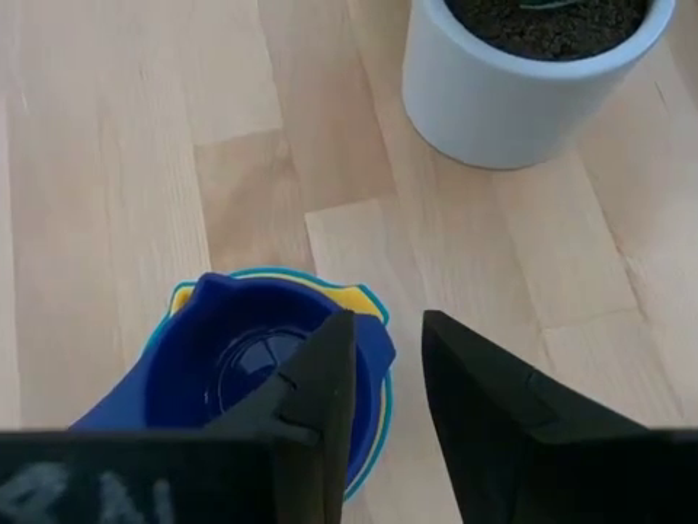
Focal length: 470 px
1. My fingers vs the smaller pot located at (521, 73): how far apart, left to right? Answer in a sentence.
I need to move sideways to line up with the smaller pot located at (521, 73), and the move is 5.2 centimetres right.
2. How far ahead of the fingertips, along the approach axis, is the smaller pot located at (521, 73)? Answer in a sentence.
In the gripper's forward direction, the gap from the tips to the smaller pot located at (521, 73) measures 8.5 centimetres.
